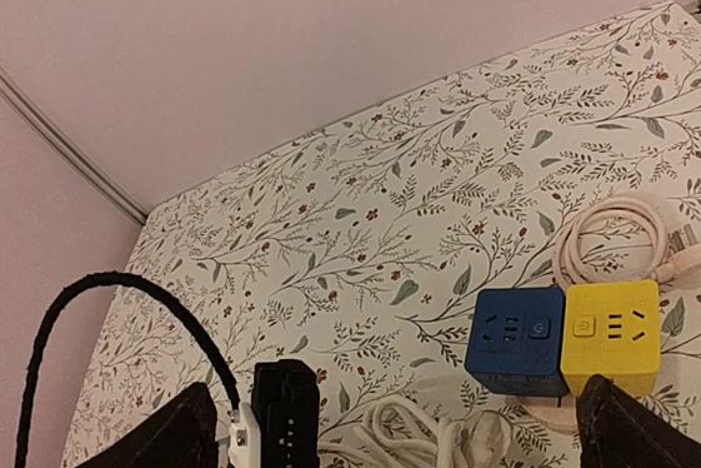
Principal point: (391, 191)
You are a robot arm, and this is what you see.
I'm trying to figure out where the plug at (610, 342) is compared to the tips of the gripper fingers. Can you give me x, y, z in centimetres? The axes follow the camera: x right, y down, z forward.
(12.3, 3.4, 11.8)

